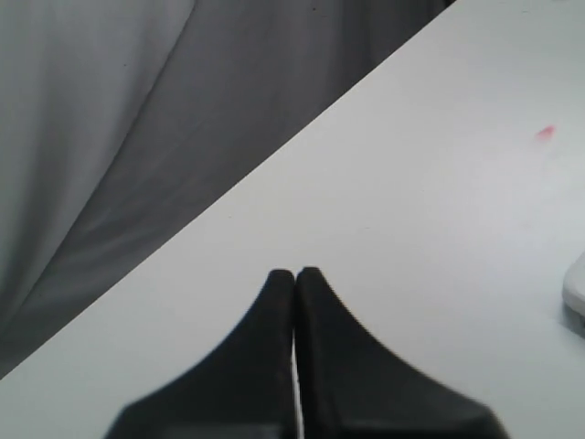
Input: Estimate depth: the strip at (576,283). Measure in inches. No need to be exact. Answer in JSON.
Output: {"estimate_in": 14}
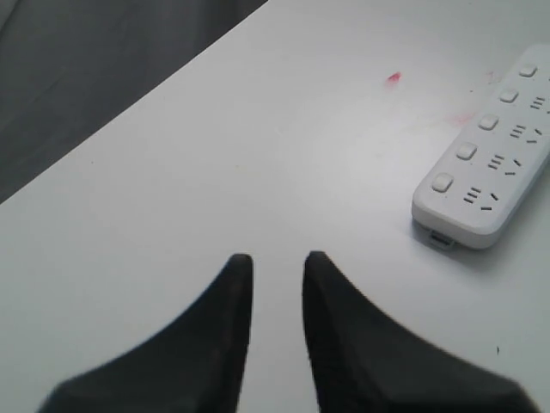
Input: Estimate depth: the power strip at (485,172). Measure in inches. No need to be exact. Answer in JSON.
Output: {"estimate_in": 14}
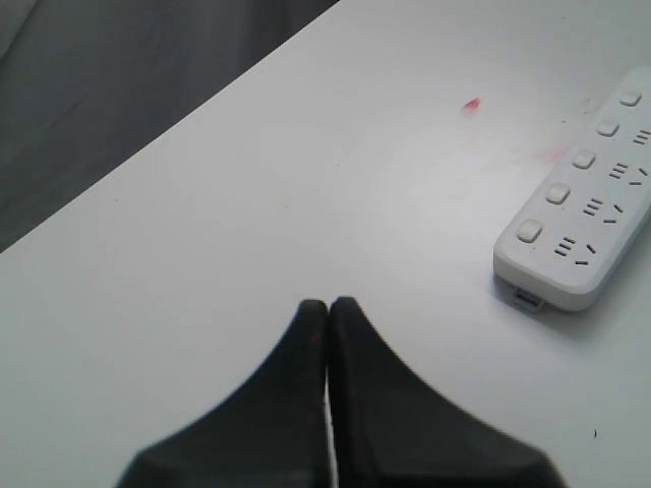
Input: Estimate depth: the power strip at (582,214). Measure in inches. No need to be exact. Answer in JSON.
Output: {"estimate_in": 14}
